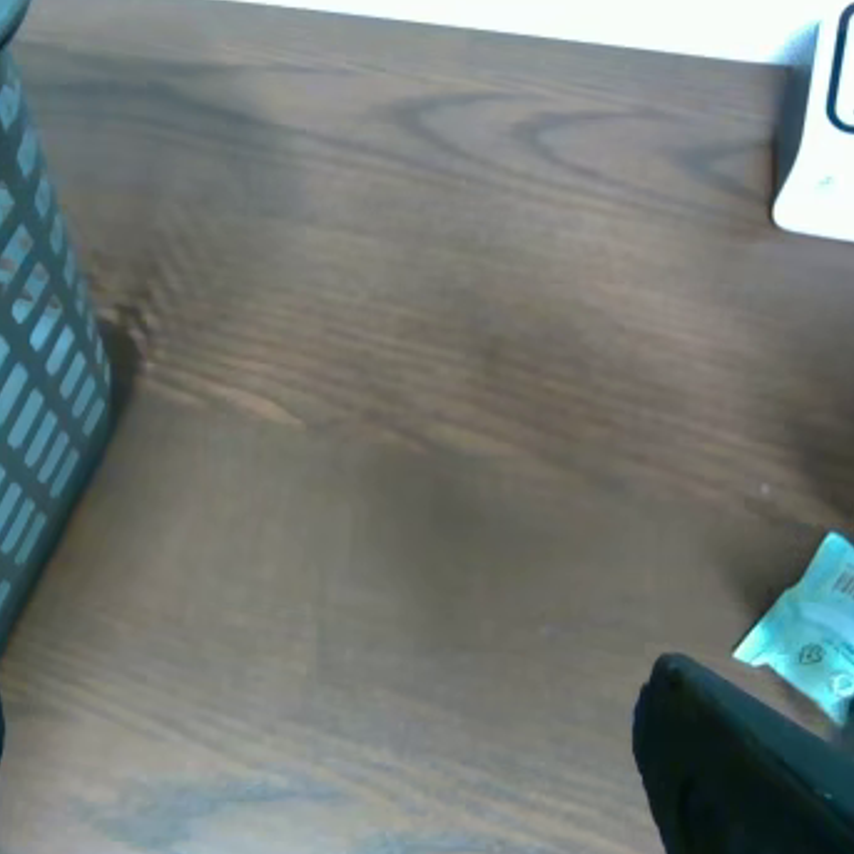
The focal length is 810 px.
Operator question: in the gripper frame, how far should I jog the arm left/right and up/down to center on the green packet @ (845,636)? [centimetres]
right by 23.2, then down by 16.8
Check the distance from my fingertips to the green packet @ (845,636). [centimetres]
35.0
